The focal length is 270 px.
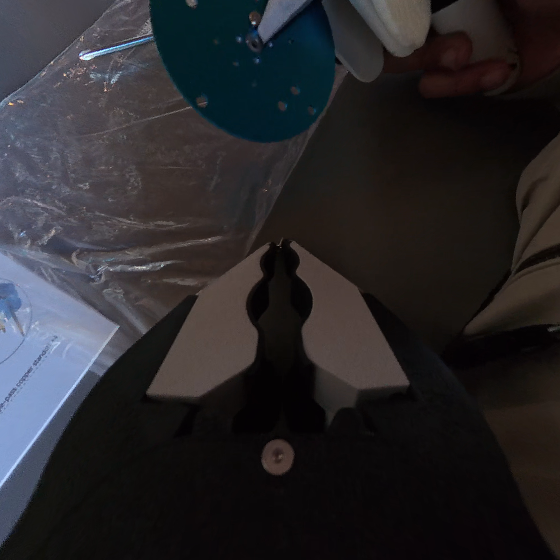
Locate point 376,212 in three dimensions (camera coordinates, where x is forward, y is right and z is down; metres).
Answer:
(0.163, 0.059, -0.042)

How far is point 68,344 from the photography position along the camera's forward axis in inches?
5.37

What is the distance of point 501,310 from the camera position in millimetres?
132

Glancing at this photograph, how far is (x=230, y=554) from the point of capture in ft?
0.135

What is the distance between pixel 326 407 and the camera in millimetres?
75

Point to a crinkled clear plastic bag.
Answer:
(108, 174)

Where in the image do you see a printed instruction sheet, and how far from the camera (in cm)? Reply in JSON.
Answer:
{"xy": [14, 383], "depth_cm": 13.2}

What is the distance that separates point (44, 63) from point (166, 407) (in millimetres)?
241

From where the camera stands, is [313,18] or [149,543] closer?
[149,543]

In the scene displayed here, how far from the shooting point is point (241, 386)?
0.230ft

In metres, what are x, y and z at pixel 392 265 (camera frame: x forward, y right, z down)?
(0.156, 0.066, -0.009)

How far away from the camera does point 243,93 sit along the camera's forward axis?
0.110 m

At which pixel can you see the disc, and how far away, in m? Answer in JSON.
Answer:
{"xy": [227, 63], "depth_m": 0.106}

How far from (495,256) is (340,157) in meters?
0.113

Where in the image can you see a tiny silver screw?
(281, 242)

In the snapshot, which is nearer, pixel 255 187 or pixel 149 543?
pixel 149 543

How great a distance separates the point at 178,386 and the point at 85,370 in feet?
0.322

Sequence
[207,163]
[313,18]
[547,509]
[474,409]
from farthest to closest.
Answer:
1. [207,163]
2. [313,18]
3. [547,509]
4. [474,409]

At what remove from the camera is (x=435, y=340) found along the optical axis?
148 mm

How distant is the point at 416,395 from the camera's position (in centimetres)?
6.5

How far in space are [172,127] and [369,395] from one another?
0.606 feet
